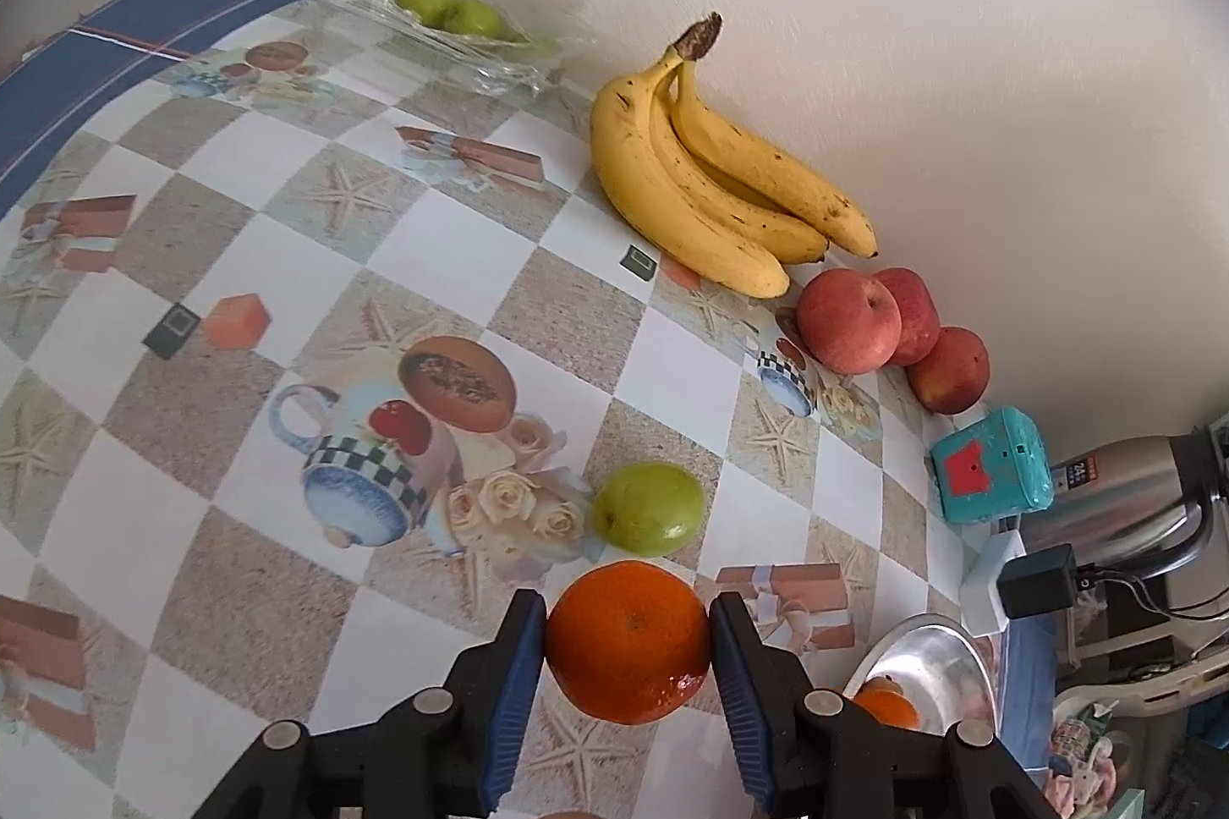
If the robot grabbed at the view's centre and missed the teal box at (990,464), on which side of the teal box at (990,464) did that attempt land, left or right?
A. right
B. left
B
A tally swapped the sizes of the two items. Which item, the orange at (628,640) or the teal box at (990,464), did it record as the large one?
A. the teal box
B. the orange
B
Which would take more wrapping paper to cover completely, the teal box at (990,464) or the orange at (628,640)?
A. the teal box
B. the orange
A
